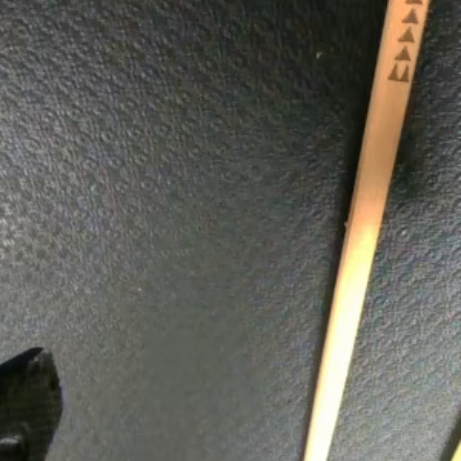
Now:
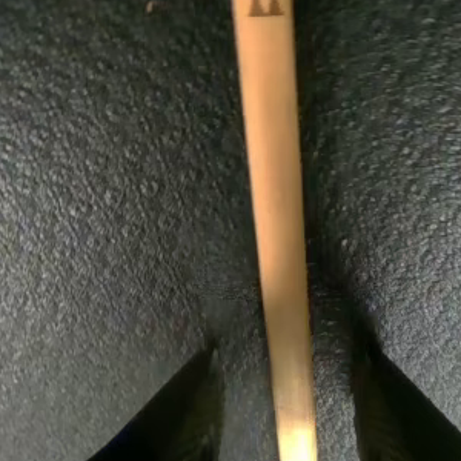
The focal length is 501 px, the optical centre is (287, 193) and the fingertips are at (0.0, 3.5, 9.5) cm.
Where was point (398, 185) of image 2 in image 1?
[450, 200]
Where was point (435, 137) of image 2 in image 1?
out of view
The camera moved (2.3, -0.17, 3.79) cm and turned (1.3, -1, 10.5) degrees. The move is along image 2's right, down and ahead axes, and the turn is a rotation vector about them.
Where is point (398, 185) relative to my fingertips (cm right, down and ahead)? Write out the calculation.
Same point in image 1: (450, 200)
Lens distortion: small
Without the rotation = (450, 200) rotated by (-1.3, 1, -10.5) degrees = (459, 181)
Disparity in x = 459 - 398 = 61 px
Pixels from centre = 459 - 287 = 172 px
Depth = (focal length * move right - pixels from centre * move ahead) / disparity = (501 * 2.3 - 172 * 3.79) / 61 = (1152.3 - 651.88) / 61 = 500.42 / 61 = 8.2 cm
Right of the camera = (x - centre x) * depth / focal length = (398 - 287) * 8.2 / 501 = 1.8 cm
Down from the camera = (y - centre y) * depth / focal length = (185 - 193) * 8.2 / 501 = -0.1 cm
From the fingertips = (right, down, depth) - fingertips = (1.8, -0.1, 8.2) - (0.0, 3.5, 9.5) = (1.8, -3.6, -1.3) cm
Between the fingers? no
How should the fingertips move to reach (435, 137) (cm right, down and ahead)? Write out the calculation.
Same point in image 1: out of view, so can't triangulate
Estimated depth ~ 7.6 cm
Right of the camera = (x - centre x) * depth / focal length = (435 - 287) * 7.6 / 501 = 2.2 cm
Down from the camera = (y - centre y) * depth / focal length = (137 - 193) * 7.6 / 501 = -0.8 cm
From the fingertips = (right, down, depth) - fingertips = (2.2, -0.8, 7.6) - (0.0, 3.5, 9.5) = (2.2, -4.3, -1.9) cm
Between the fingers? no
